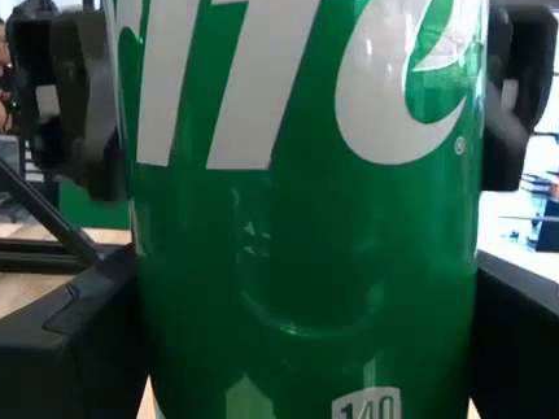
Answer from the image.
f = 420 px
Question: I want to touch the green can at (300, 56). How should I move, in my own frame?
Answer: 0.6 cm to the left, 5.2 cm up, 3.5 cm back

